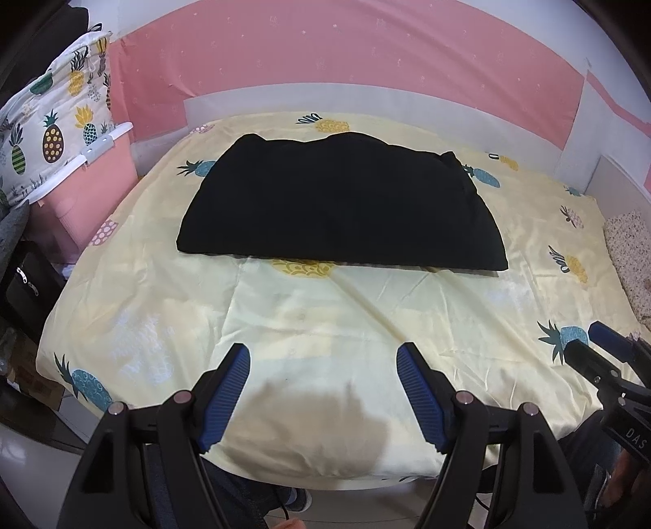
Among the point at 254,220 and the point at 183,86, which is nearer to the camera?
the point at 254,220

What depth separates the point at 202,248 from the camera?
0.35 m

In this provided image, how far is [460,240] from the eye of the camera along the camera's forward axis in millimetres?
355

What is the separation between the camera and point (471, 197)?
426 mm

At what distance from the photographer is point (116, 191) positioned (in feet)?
1.62

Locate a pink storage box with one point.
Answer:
[81,191]

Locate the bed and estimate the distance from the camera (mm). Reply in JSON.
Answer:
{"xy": [326, 318], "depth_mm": 323}

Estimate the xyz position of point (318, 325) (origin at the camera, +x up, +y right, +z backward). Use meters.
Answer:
(-0.055, -0.005, -0.316)

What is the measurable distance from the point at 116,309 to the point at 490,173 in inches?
40.59

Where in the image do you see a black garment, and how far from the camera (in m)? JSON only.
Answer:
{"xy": [342, 204], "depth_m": 0.386}

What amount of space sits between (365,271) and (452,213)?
0.661 ft

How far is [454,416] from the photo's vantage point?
2.53 inches

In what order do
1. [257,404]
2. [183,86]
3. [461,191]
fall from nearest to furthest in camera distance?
[257,404] → [461,191] → [183,86]

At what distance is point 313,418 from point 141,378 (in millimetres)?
214

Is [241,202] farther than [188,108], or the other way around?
[188,108]

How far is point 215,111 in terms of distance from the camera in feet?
2.42

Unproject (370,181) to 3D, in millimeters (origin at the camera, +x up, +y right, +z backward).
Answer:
(176, 86, -411)

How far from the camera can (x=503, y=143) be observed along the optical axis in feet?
2.35

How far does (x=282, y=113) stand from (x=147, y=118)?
0.61 metres

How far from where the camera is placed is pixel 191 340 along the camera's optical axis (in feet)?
0.90

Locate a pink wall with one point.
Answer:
[346,53]
